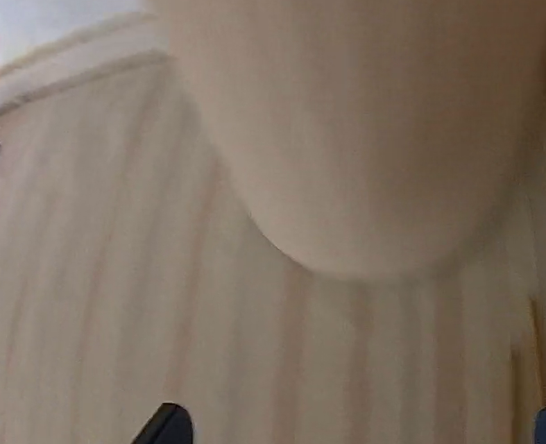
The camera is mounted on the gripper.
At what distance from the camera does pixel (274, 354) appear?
roughly 206 millimetres
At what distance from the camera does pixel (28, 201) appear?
roughly 329 millimetres
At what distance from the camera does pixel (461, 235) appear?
roughly 192 millimetres
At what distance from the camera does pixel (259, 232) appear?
roughly 242 millimetres
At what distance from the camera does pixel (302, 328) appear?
roughly 208 millimetres
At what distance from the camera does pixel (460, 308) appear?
roughly 188 millimetres
